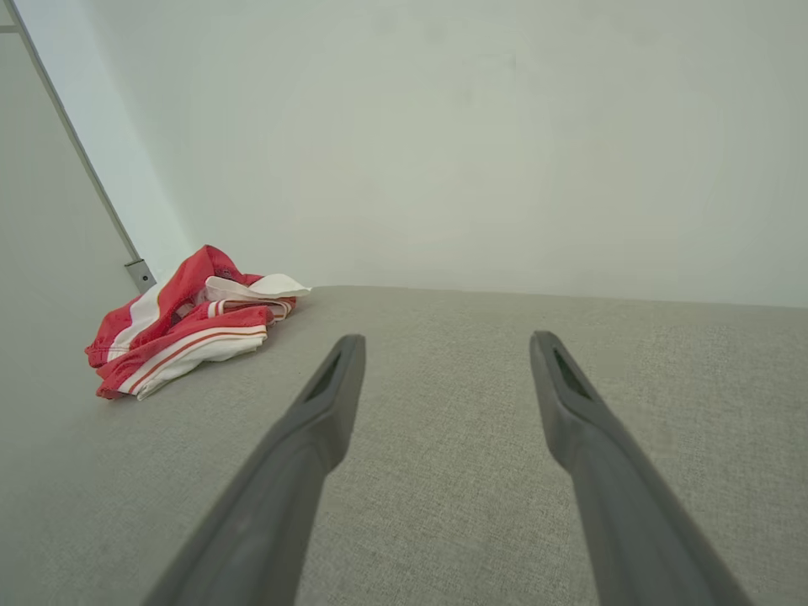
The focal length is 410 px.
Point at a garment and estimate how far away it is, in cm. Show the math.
Pixel: (190, 322)
Edges: (98, 388), (260, 276)
Size in pixels = √((260 - 98)² + (388 - 276)²) = 197 px
Physical size ≈ 21.7 cm
Depth = focal length · physical size / size in pixels = 410 · 21.7 / 197 = 45.2 cm
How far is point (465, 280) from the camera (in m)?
0.708
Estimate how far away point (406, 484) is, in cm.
24.0
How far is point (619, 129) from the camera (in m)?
0.500
